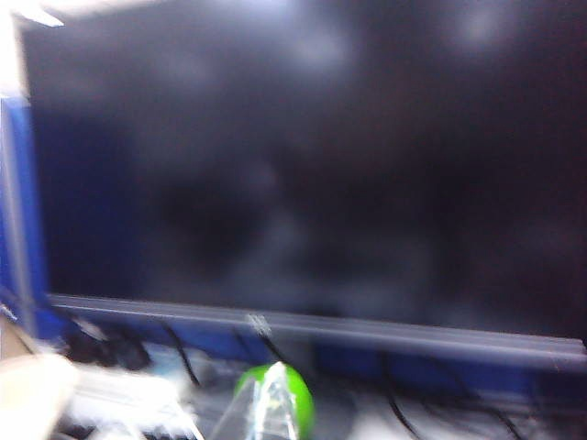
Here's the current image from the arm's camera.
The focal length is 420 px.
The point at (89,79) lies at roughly 48 cm from the camera.
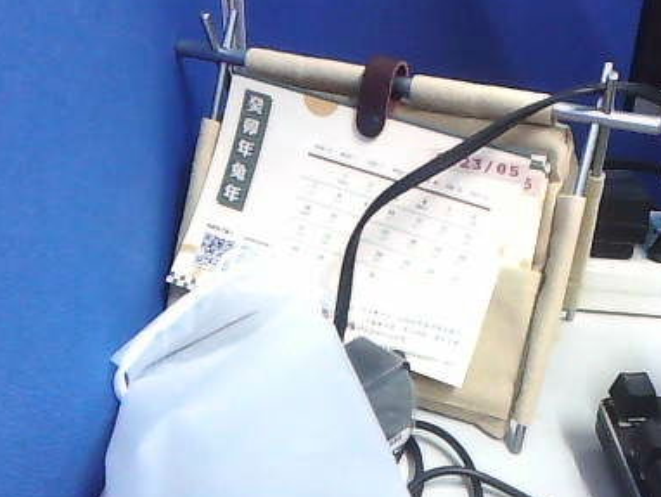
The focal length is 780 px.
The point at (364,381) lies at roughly 32 cm from the camera.
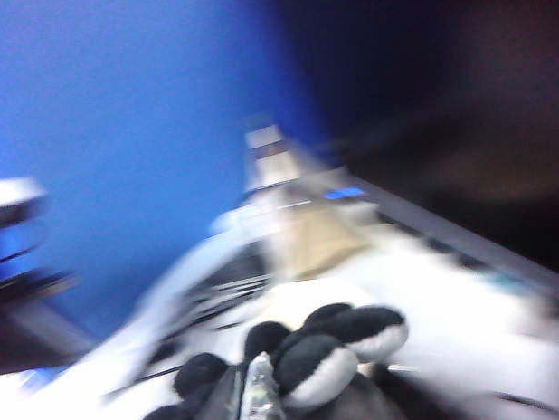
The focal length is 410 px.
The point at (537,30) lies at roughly 15 cm from the camera.
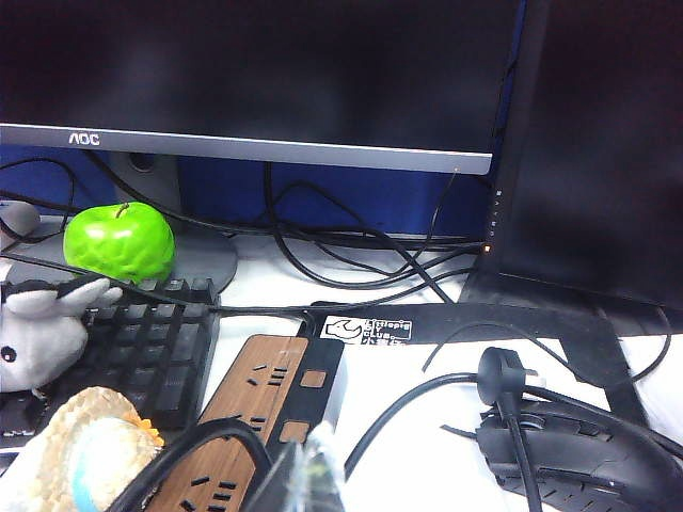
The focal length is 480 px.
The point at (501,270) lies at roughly 43 cm from the camera.
